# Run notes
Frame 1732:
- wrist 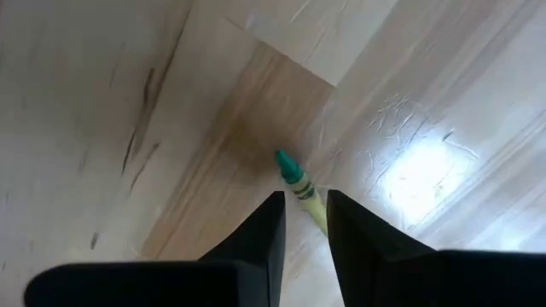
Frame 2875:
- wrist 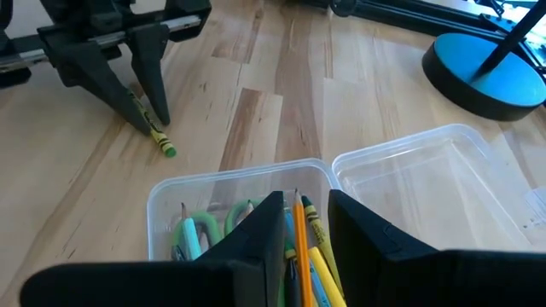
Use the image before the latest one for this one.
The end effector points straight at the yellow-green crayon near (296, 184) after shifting 0.3cm left and 0.5cm up.
